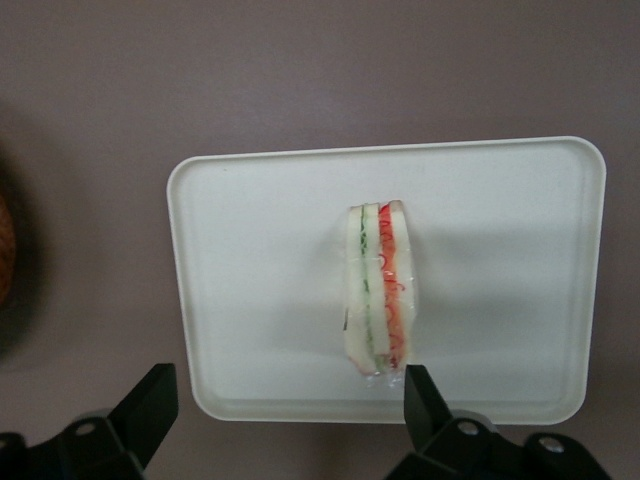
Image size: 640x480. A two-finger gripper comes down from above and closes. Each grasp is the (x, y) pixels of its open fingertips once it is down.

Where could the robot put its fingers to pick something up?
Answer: [[332, 289], [428, 289]]

